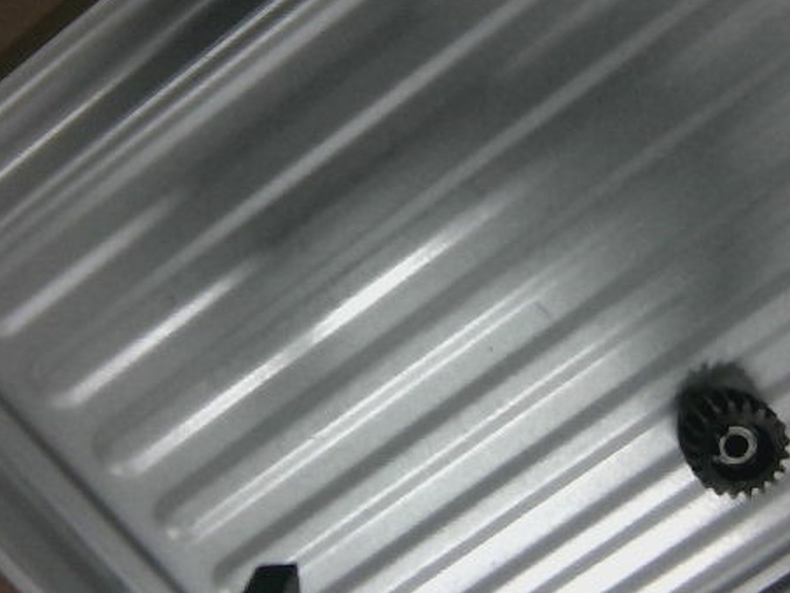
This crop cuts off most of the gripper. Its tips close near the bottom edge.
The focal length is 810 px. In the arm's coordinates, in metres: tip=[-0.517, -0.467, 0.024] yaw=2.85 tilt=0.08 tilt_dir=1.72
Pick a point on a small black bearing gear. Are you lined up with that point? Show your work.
Small black bearing gear: pixel (733, 438)
Going straight down, the gripper lands at: (532, 528)
Error right in the picture ≈ 0.042 m
Error up in the picture ≈ 0.023 m
Picture right, in the arm's axes = (cos(yaw), sin(yaw)) = (cos(2.85), sin(2.85)) = (-0.958, 0.287)
Picture up, in the arm's axes = (-sin(yaw), cos(yaw)) = (-0.287, -0.958)
Move = error right × picture right + error up × picture up = 0.042 × (-0.958, 0.287) + 0.023 × (-0.287, -0.958) = (-0.047, -0.010) m
Goal = tip + move = (-0.517, -0.467) + (-0.047, -0.010) = (-0.564, -0.477) m
Distance to move = √((-0.047)² + (-0.010)²) = 0.048 m
Lined up (within 0.02 m)? 0.048 ≥ 0.02, so no
